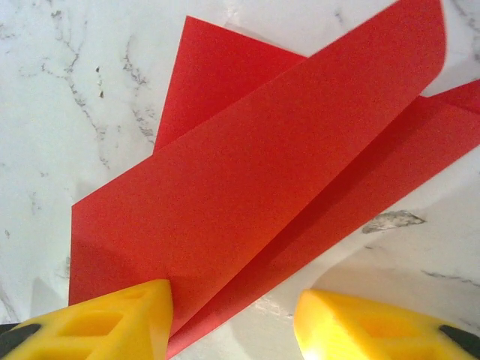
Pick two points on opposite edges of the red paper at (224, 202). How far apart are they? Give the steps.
Physical span ≈ 14.1 cm
Opposite edges: (71, 302), (442, 62)
Apparent span = √((442 − 71)² + (302 − 62)²) = 442 px
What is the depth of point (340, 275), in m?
0.084
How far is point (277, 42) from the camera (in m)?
0.085
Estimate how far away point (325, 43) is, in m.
0.079
